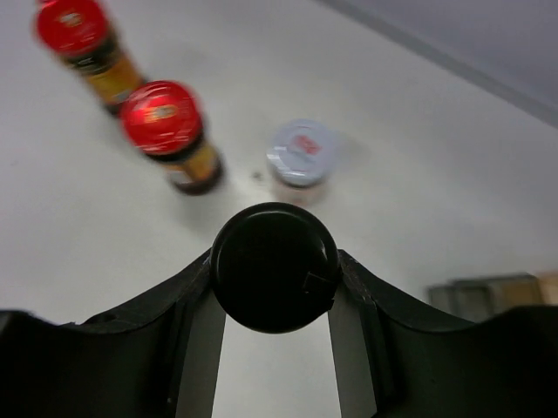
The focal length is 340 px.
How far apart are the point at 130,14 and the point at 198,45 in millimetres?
110

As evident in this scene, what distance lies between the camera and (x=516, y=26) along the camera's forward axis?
0.384 m

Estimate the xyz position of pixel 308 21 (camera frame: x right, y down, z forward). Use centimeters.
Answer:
(4.3, -24.9, 45.5)

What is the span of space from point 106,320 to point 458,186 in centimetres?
40.9

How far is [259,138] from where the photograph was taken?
41.0 centimetres

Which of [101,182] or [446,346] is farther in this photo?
[101,182]

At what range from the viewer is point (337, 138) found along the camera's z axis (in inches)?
16.14

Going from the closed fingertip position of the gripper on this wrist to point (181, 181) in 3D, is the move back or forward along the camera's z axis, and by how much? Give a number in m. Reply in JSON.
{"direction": "forward", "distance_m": 0.205}

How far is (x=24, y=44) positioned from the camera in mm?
448

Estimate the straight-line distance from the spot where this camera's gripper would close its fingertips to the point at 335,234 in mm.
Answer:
240

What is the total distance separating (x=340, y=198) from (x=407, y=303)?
0.312 metres

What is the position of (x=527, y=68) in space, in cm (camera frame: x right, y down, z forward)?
(30.9, -17.1, 41.6)

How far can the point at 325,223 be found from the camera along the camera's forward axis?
0.383 metres

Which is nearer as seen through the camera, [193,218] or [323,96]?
[193,218]

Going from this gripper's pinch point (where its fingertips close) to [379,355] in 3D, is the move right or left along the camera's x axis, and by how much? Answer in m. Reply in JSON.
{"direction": "right", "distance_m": 0.020}

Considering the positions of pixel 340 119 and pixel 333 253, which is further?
pixel 340 119

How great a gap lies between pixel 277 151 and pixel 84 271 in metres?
0.249

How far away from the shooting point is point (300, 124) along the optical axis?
0.313 meters

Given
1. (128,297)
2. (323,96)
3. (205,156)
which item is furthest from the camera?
(323,96)

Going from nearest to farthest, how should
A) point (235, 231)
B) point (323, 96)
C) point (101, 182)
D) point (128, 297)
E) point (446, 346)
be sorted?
1. point (446, 346)
2. point (235, 231)
3. point (128, 297)
4. point (101, 182)
5. point (323, 96)

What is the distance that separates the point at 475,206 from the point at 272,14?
1.164 ft

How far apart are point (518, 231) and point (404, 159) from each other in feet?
0.484

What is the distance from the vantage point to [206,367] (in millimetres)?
105

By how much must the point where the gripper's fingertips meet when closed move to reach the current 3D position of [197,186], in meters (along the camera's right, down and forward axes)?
(-0.084, -0.043, 0.218)

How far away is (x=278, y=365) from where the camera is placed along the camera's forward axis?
34.5cm

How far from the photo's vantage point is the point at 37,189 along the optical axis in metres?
0.395

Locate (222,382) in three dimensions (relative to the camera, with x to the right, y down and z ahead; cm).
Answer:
(-5.3, 17.5, 34.1)
